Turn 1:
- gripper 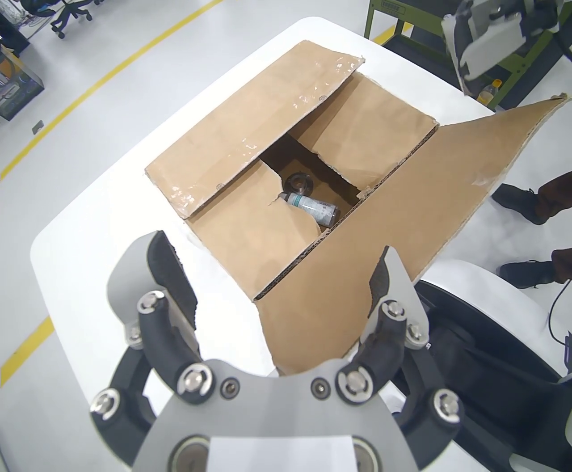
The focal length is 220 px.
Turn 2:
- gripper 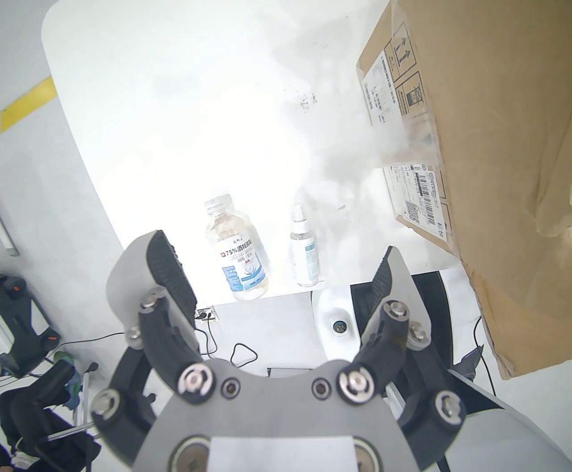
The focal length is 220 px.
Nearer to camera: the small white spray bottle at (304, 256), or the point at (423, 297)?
the small white spray bottle at (304, 256)

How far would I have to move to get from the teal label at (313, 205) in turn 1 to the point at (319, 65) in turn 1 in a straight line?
approximately 200 mm

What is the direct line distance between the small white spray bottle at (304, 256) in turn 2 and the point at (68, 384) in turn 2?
approximately 2012 mm

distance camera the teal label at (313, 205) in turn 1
approximately 369 mm

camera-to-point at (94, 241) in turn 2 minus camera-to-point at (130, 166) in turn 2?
approximately 808 mm

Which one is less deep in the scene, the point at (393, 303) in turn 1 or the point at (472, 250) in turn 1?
the point at (393, 303) in turn 1

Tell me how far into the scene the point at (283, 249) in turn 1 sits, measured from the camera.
approximately 233 mm

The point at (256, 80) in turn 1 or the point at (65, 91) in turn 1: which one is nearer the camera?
the point at (256, 80) in turn 1

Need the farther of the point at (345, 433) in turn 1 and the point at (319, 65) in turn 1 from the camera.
the point at (319, 65) in turn 1

